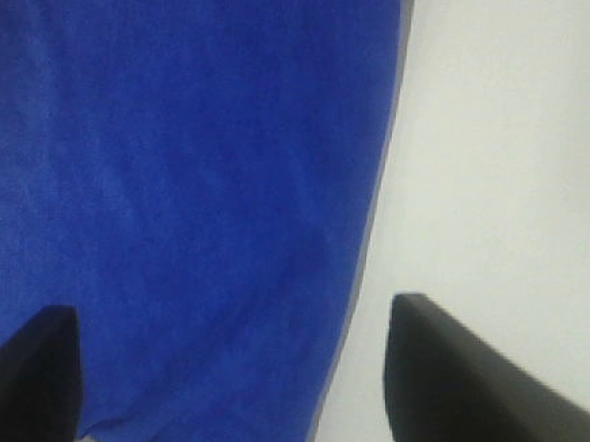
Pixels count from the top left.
the royal-blue towel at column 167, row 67 horizontal side vs hand ... left
the royal-blue towel depth estimate (inches) ... 15
